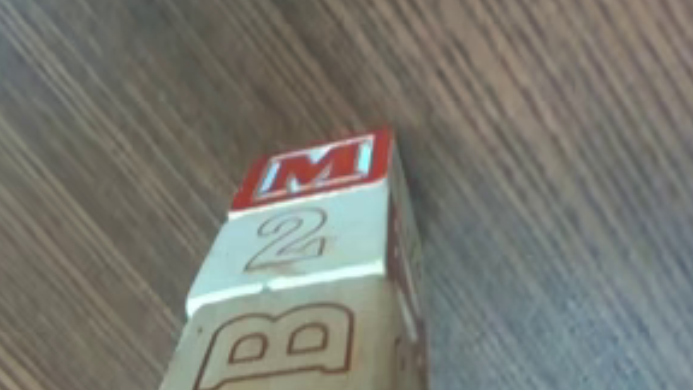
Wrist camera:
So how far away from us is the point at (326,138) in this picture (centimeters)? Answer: About 16.5cm
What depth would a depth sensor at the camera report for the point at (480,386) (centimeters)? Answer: About 18.8cm
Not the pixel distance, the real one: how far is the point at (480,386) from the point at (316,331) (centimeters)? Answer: About 10.2cm
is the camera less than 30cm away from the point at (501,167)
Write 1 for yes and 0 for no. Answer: 1
